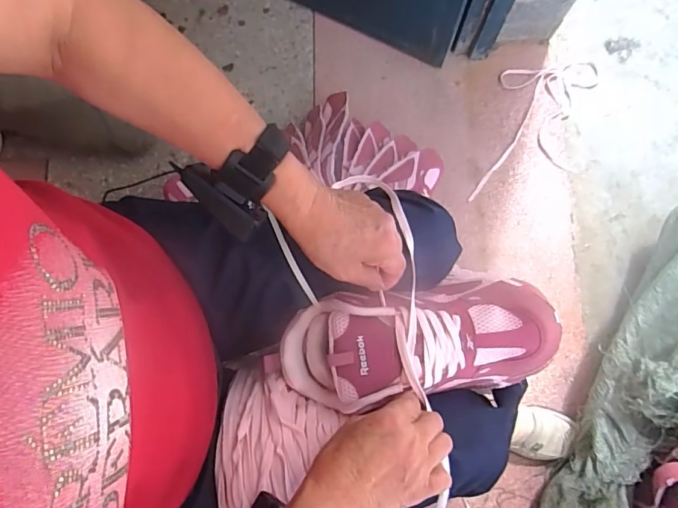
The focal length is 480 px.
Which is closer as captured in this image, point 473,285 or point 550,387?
point 473,285

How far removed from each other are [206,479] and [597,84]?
1116 millimetres

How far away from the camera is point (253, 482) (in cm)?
39.2

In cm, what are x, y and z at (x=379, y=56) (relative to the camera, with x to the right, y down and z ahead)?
(8.5, -41.3, 100.5)

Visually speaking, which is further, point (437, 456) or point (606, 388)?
point (606, 388)

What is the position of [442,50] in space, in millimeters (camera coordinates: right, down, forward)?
(199, -391, 921)

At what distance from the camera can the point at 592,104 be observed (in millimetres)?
1062

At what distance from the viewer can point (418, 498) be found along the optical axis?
1.176 feet

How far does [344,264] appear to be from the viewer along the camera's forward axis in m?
0.37

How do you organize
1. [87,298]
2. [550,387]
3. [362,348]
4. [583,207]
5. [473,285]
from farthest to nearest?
[583,207] → [550,387] → [473,285] → [362,348] → [87,298]

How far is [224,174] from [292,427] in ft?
0.72

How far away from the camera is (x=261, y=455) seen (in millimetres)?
403

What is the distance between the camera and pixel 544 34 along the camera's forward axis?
101.2cm

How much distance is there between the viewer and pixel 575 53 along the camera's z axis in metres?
1.08

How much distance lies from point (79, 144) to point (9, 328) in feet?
2.72

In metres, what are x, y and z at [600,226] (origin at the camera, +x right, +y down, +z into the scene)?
(0.545, -0.057, 1.001)

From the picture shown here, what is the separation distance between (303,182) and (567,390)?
777 mm

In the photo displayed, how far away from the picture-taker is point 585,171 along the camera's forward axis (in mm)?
1026

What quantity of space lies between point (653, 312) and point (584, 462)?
0.27 m

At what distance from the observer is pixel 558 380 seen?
2.972 ft

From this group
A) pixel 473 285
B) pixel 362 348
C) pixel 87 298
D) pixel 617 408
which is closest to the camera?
pixel 87 298

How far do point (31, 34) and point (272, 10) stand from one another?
2.807 ft

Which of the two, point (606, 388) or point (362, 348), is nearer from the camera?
point (362, 348)
